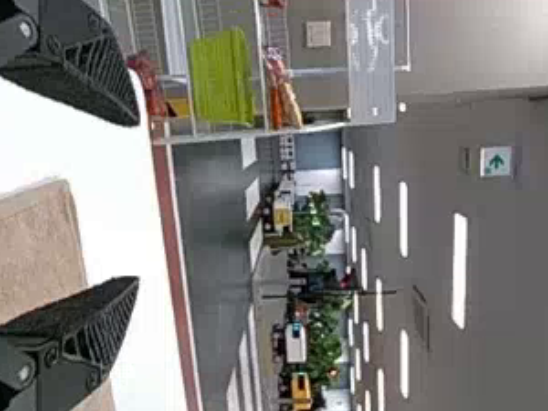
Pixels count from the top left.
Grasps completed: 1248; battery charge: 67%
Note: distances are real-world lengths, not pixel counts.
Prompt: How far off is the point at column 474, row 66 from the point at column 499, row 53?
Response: 0.14 metres

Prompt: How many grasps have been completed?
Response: 1248 grasps have been completed.

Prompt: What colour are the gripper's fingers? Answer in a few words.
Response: Black.

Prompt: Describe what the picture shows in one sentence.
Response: A sideways view of a large indoor space shows black gripper fingers over a white surface, a wire rack holding a green container and some packets, and greenery and vehicle-like objects further back under rows of ceiling lights.

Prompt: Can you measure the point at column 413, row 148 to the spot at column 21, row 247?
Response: 5.98 metres

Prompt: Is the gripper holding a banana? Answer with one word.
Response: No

